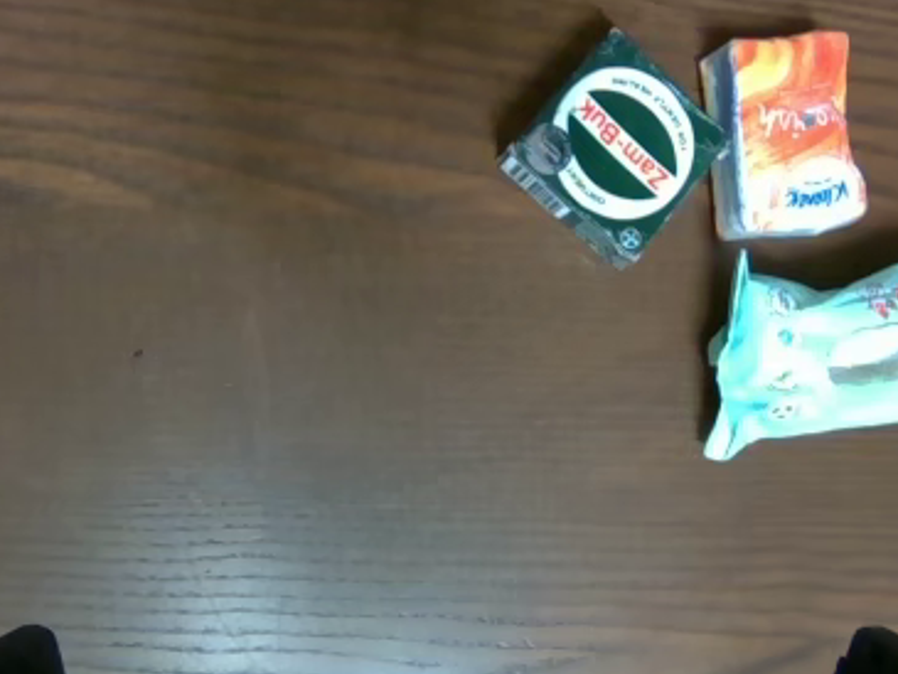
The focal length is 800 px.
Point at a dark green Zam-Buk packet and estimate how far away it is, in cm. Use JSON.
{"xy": [621, 146], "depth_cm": 29.7}
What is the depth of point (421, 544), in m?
0.32
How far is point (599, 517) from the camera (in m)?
0.33
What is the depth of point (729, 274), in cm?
33.2
